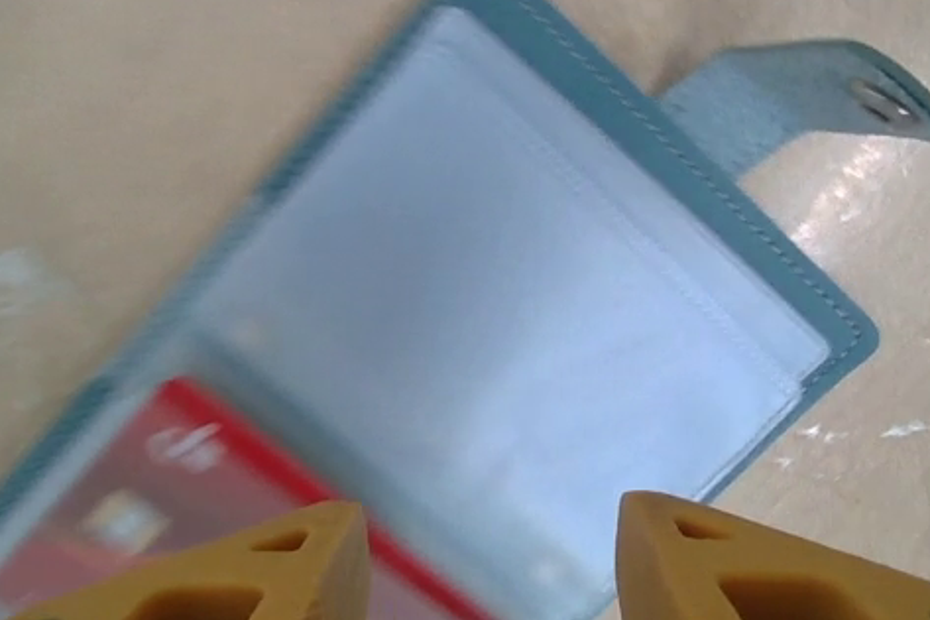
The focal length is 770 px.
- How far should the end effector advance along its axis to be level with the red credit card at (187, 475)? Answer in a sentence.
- The forward distance from the fingertips along the gripper's pointing direction to the red credit card at (187, 475) is 0.032 m.
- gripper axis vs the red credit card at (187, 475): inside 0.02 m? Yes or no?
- No
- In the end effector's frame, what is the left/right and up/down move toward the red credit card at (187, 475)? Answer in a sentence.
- The alignment correction needed for the red credit card at (187, 475) in the end effector's frame is 0.052 m to the left and 0.021 m down.
